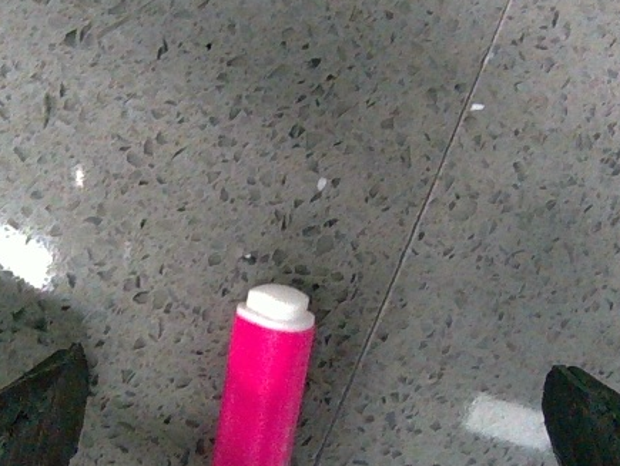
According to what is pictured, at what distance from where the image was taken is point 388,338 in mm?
126

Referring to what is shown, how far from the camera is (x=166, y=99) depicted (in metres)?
0.10

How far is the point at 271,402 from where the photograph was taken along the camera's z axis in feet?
0.34

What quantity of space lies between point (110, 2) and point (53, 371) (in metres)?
0.06

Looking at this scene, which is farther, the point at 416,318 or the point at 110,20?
the point at 416,318

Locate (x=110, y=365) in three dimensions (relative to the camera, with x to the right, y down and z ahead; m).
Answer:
(-0.038, 0.025, 0.104)

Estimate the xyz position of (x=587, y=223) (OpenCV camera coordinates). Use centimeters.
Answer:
(6.8, -0.2, 14.3)

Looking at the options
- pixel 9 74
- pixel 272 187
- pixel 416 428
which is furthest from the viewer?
pixel 416 428

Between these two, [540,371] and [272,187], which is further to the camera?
[540,371]

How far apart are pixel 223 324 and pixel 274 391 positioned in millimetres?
17

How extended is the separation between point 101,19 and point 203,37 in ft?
0.06

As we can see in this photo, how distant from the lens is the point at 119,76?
3.87 inches

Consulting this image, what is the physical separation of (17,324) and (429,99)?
0.09 meters

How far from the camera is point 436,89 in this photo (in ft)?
0.40

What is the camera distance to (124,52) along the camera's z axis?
0.10 metres

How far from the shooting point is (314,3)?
0.11 meters

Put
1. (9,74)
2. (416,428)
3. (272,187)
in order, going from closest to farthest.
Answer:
1. (9,74)
2. (272,187)
3. (416,428)

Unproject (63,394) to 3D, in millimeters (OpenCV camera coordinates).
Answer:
(-39, 26, 87)

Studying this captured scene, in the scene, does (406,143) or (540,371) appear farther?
(540,371)

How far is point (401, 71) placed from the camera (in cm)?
11.9

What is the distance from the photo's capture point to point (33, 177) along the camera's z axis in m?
0.10
